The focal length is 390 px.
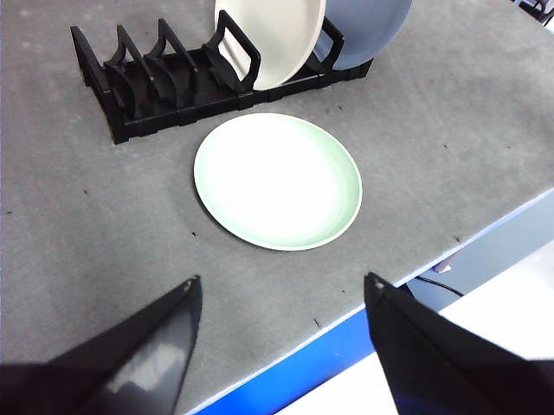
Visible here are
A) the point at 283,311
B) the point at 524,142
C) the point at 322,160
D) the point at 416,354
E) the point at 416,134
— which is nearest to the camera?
the point at 416,354

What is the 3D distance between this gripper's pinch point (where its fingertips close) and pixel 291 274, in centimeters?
29.2

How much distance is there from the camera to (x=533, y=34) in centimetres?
83.4

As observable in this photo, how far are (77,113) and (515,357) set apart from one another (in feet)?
1.715

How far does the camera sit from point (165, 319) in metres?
0.101

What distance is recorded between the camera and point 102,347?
3.35 inches

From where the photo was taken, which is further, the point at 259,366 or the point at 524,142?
the point at 524,142

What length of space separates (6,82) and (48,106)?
6.7 cm

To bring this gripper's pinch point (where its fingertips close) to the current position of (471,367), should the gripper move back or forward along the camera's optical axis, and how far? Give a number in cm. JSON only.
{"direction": "back", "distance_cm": 5.7}

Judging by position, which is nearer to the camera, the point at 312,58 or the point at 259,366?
the point at 259,366

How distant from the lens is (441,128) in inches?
23.85

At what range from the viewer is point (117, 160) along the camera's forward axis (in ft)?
1.501

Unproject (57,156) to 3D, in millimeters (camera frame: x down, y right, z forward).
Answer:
(-59, -254, 445)

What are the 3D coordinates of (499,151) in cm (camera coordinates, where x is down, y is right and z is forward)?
(-8.6, 33.0, 60.2)

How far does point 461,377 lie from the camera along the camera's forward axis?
77 millimetres

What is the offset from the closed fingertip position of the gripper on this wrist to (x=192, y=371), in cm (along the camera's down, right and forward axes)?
(11.9, -8.1, 21.9)

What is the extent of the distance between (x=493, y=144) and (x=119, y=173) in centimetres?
53.7

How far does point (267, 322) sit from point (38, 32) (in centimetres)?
50.8

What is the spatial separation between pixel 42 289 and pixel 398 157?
1.482 ft

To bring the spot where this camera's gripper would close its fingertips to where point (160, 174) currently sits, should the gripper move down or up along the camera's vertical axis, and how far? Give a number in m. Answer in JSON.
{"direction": "up", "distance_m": 0.066}

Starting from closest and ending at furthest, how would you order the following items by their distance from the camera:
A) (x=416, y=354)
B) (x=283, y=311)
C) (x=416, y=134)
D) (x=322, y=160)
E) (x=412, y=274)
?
1. (x=416, y=354)
2. (x=283, y=311)
3. (x=412, y=274)
4. (x=322, y=160)
5. (x=416, y=134)

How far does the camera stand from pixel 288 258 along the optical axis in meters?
0.431

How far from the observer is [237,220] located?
43.6 cm

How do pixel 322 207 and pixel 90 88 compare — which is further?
pixel 90 88

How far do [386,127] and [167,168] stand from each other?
32.1 centimetres

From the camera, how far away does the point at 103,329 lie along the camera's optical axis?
0.356m

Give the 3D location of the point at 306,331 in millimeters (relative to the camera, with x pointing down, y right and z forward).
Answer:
(123, 23, 391)
